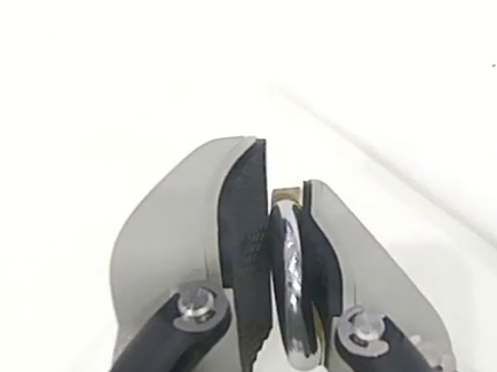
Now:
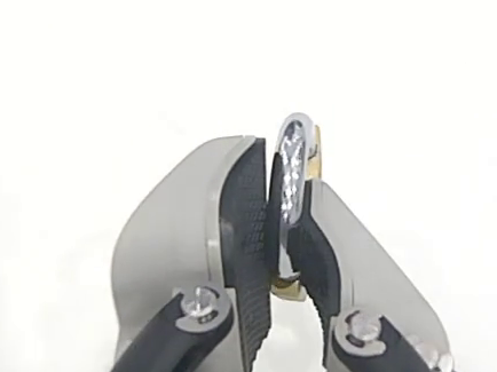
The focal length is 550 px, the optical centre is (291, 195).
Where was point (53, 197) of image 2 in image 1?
[186, 100]
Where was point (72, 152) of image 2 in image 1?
[203, 50]
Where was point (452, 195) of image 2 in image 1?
out of view
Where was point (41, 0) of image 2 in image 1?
out of view
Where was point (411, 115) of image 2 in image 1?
out of view
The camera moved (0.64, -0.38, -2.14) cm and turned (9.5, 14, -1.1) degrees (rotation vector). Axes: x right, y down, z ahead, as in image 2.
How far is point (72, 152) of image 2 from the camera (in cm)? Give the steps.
Same point in image 1: (203, 50)
Lens distortion: small
With the camera's turn undone = (203, 50) rotated by (-9.5, -14, 1.1) degrees = (64, 135)
Disparity in y = 135 - 152 = -17 px
Pixels from centre = 135 - 195 = -60 px
Depth = (focal length * move down - pixels from centre * move ahead) / disparity = (550 * (-0.38) - (-60) * (-2.14)) / (-17) = (-209 - 128.4) / (-17) = -337.4 / (-17) = 19.8 cm
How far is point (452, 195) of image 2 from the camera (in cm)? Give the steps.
Same point in image 1: out of view, so can't triangulate
Estimated depth: about 21.5 cm
